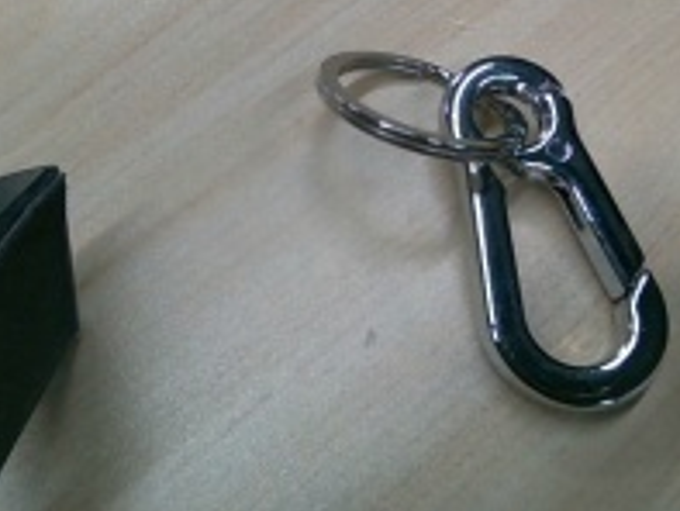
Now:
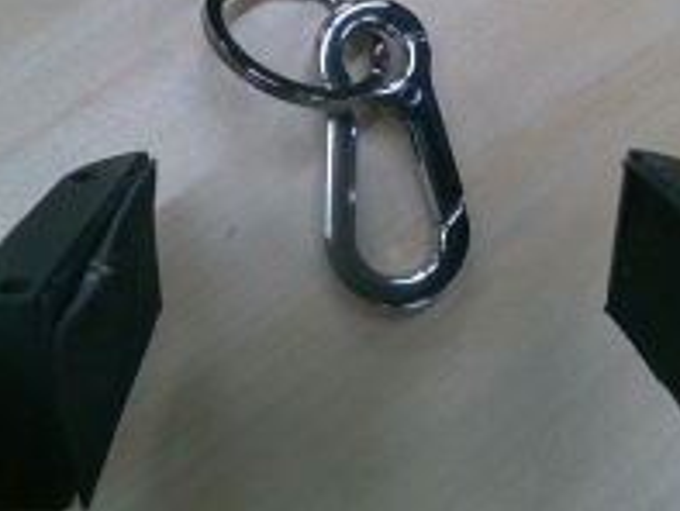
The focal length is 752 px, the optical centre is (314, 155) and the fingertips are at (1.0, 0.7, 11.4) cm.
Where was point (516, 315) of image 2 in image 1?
out of view
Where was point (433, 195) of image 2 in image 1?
[607, 264]
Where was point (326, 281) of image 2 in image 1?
[495, 385]
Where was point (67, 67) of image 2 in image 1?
[169, 171]
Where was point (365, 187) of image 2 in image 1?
[524, 268]
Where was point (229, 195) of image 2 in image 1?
[362, 293]
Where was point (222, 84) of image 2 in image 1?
[341, 174]
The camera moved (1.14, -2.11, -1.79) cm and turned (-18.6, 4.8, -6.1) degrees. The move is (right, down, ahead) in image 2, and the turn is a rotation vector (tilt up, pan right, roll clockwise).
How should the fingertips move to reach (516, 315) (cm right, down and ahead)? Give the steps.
Same point in image 1: out of view, so can't triangulate
Depth by eye ≈ 12.4 cm
Right of the camera = (x − centre x) × depth / focal length = (516 − 314) × 12.4 / 752 = 3.3 cm
Down from the camera = (y − centre y) × depth / focal length = (315 − 155) × 12.4 / 752 = 2.6 cm
From the fingertips = (right, down, depth) − fingertips = (3.3, 2.6, 12.4) − (1.0, 0.7, 11.4) = (2.3, 1.9, 1.0) cm
Would the fingertips close on that exact spot? no
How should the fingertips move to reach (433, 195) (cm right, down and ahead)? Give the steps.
Same point in image 1: (607, 264)
Lens distortion: small
Corrected for the turn = (607, 264) rotated by (18.6, -4.8, 6.1) degrees = (536, 45)
Parallax in y = 45 − 195 = -150 px
Pixels from centre = 45 − 155 = -110 px
Depth = (focal length × move down − pixels from centre × move ahead) / parallax = (752 × (-2.11) − (-110) × (-1.79)) / (-150) = (-1586.72 − 196.9) / (-150) = -1783.62 / (-150) = 11.9 cm
Right of the camera = (x − centre x) × depth / focal length = (433 − 314) × 11.9 / 752 = 1.9 cm
Down from the camera = (y − centre y) × depth / focal length = (195 − 155) × 11.9 / 752 = 0.6 cm
From the fingertips = (right, down, depth) − fingertips = (1.9, 0.6, 11.9) − (1.0, 0.7, 11.4) = (0.9, -0.1, 0.5) cm
Would the fingertips close on that exact spot? maybe
